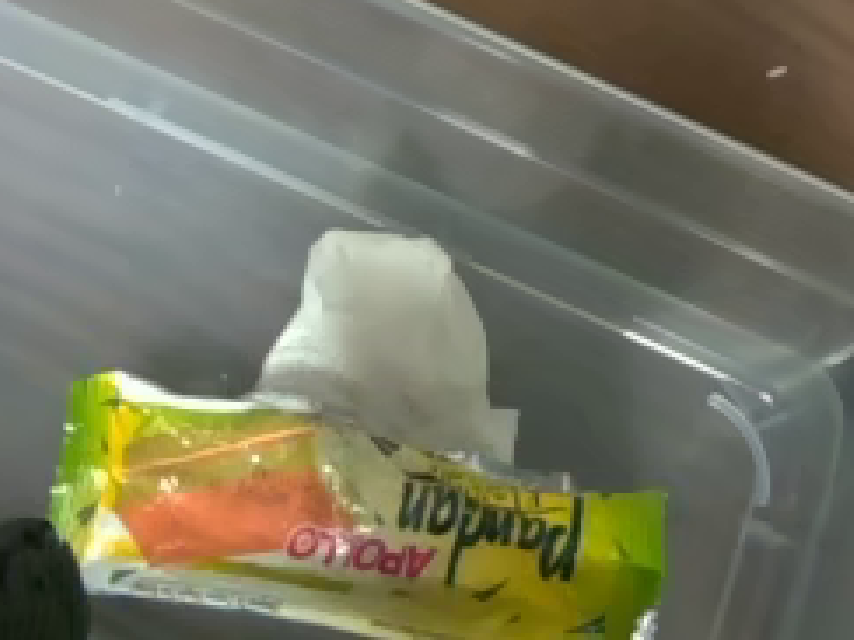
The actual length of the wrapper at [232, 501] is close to 0.137 metres.
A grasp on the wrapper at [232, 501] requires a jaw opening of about 0.042 metres.
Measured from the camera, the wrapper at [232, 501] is 0.248 metres away.
